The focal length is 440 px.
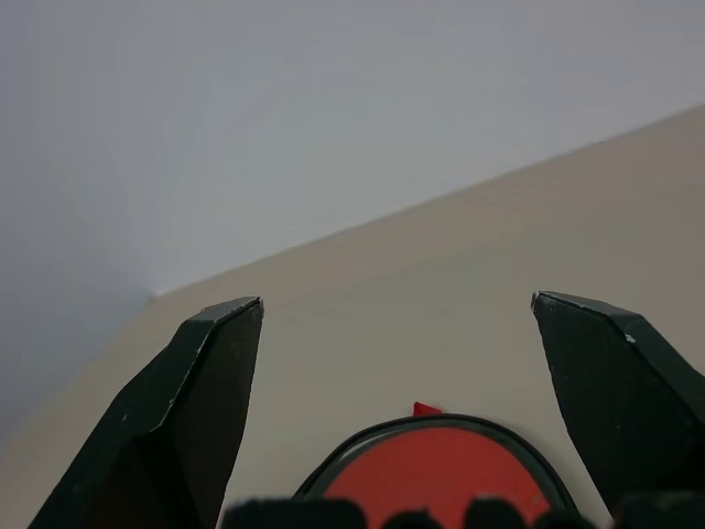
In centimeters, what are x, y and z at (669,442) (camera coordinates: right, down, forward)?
(4.6, 2.5, 6.2)

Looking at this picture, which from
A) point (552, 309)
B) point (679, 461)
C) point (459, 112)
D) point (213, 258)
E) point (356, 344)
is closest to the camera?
point (679, 461)

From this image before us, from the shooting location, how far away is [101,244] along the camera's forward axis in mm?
836

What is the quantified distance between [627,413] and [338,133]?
2.063 ft

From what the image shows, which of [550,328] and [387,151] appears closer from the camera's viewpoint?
[550,328]

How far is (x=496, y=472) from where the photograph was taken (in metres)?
0.231

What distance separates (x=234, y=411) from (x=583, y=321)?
68 mm

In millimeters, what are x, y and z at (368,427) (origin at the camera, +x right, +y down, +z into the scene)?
(15, 118, 315)

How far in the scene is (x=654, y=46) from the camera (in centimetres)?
51.8

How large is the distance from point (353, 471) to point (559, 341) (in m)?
0.218

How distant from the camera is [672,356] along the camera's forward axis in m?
0.067

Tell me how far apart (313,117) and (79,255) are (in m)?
0.558

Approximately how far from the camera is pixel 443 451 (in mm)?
257

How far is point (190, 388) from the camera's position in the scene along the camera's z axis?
0.064 meters

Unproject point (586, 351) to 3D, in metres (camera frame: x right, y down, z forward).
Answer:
(0.045, 0.016, 0.082)

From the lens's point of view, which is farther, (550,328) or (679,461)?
(550,328)

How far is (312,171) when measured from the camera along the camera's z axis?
2.284 ft

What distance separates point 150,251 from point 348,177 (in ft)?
1.369

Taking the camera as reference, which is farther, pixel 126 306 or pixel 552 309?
pixel 126 306

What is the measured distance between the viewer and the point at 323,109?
0.641 meters

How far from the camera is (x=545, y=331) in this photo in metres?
0.098

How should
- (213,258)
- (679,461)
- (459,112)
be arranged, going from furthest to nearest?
1. (213,258)
2. (459,112)
3. (679,461)
